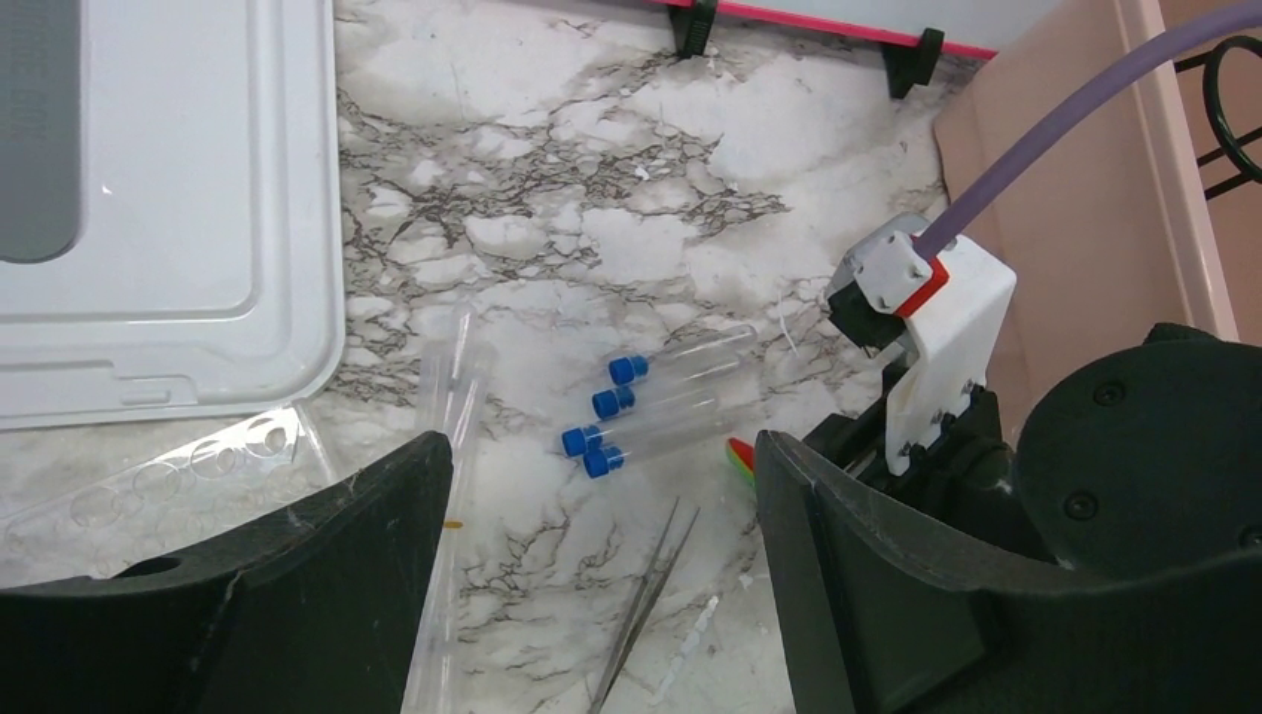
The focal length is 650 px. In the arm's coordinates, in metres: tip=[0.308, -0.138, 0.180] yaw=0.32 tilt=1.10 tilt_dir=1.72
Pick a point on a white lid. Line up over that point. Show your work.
White lid: pixel (173, 320)
Going straight down, the gripper lands at: (507, 473)
Gap right in the image ≈ -0.138 m
Gap up in the image ≈ 0.058 m
Image right, in the arm's axes = (cos(yaw), sin(yaw)) = (cos(0.32), sin(0.32)) = (0.949, 0.315)
Image up, in the arm's axes = (-sin(yaw), cos(yaw)) = (-0.315, 0.949)
Move = gap right * image right + gap up * image up = -0.138 * (0.949, 0.315) + 0.058 * (-0.315, 0.949) = (-0.149, 0.012) m
Target = tip + move = (0.308, -0.138) + (-0.149, 0.012) = (0.159, -0.126) m
Length of the move = sqrt((-0.149)^2 + 0.012^2) = 0.149 m
Lined up before moving (within 0.02 m)? 0.149 >= 0.02, so no
